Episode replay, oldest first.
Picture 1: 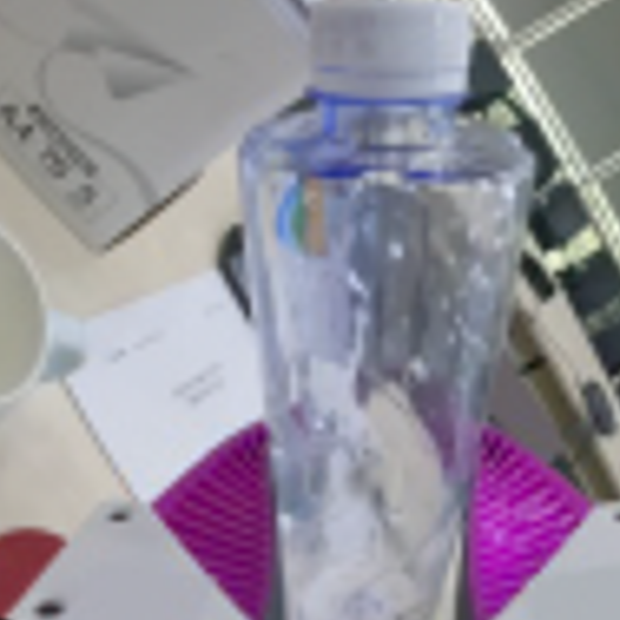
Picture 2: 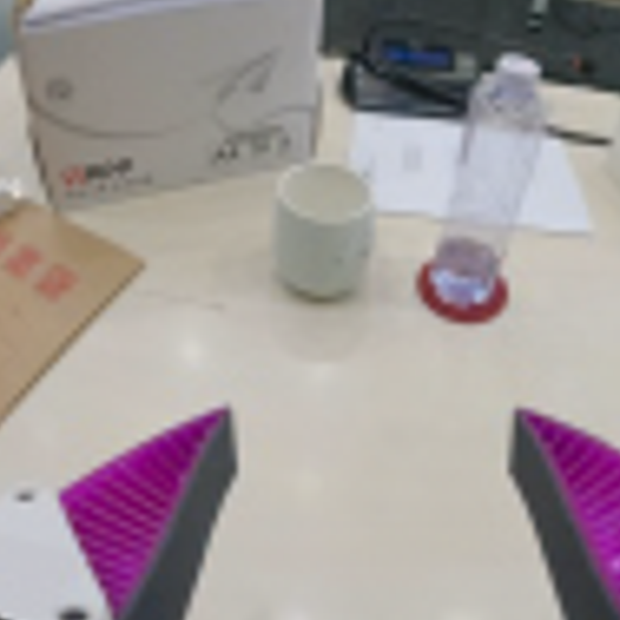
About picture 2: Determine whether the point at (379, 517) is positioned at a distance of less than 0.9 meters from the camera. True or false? True.
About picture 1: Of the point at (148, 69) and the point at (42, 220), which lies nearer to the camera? The point at (148, 69).
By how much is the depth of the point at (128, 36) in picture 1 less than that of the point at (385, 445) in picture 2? 0.163 meters.
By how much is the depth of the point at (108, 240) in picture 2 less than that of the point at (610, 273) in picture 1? 3.892 meters.
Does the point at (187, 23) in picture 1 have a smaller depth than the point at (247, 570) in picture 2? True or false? True.
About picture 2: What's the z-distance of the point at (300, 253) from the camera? Roughly 0.494 meters.
